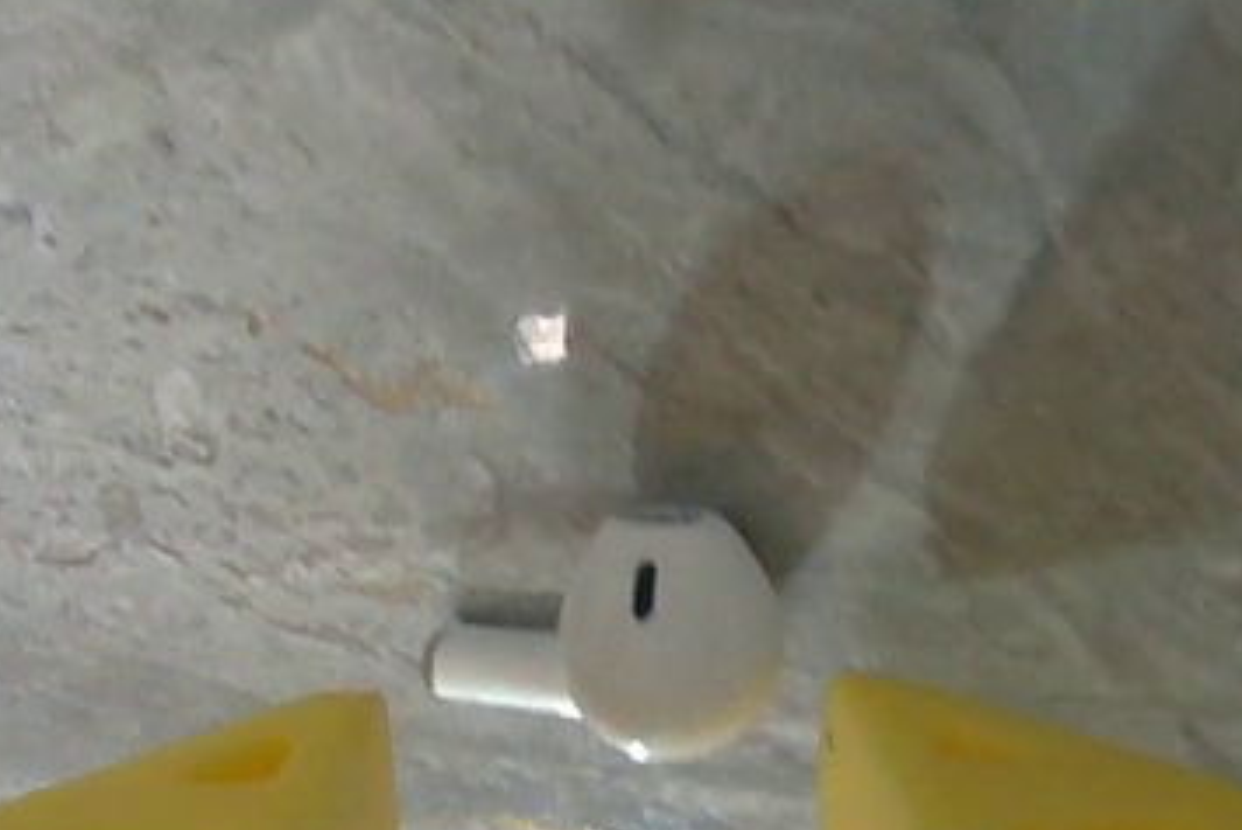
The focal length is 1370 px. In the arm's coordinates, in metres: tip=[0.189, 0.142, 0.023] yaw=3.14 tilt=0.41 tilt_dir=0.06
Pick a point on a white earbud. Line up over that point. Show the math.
White earbud: pixel (662, 653)
Spot straight below the gripper: (609, 749)
Error right in the picture ≈ 0.003 m
Error up in the picture ≈ 0.008 m
Picture right, in the arm's axes = (cos(yaw), sin(yaw)) = (cos(3.14), sin(3.14)) = (-1.000, 0.002)
Picture up, in the arm's axes = (-sin(yaw), cos(yaw)) = (-0.002, -1.000)
Move = error right · picture right + error up · picture up = 0.003 · (-1.000, 0.002) + 0.008 · (-0.002, -1.000) = (-0.003, -0.008) m
Goal = tip + move = (0.189, 0.142) + (-0.003, -0.008) = (0.186, 0.134) m
Distance to move = √((-0.003)² + (-0.008)²) = 0.009 m
Lined up to begin with (within 0.02 m)? 0.009 < 0.02, so yes
